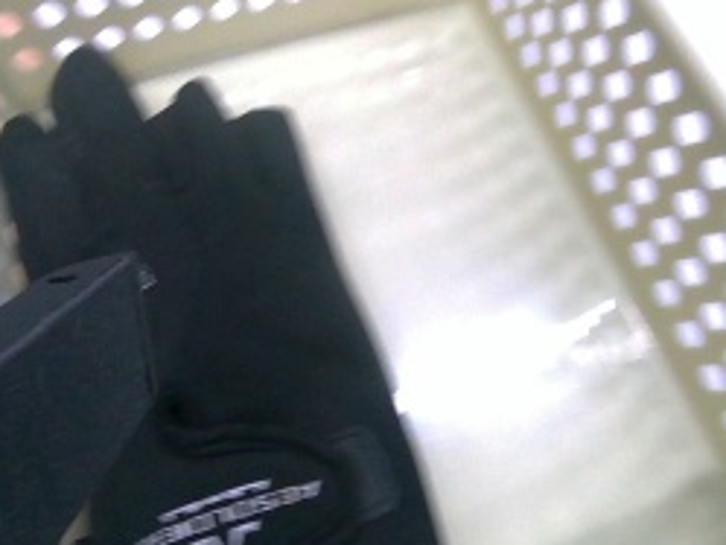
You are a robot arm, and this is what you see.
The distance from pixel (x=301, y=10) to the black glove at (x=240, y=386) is 16 cm.
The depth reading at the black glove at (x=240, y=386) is 17 cm.
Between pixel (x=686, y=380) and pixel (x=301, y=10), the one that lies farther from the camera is pixel (x=301, y=10).
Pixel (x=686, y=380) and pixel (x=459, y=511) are 8 cm apart.
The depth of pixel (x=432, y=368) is 21 cm.
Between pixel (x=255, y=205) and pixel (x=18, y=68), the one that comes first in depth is pixel (x=255, y=205).
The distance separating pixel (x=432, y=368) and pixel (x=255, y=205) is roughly 8 cm.
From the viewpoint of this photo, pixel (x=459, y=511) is 19 cm away.
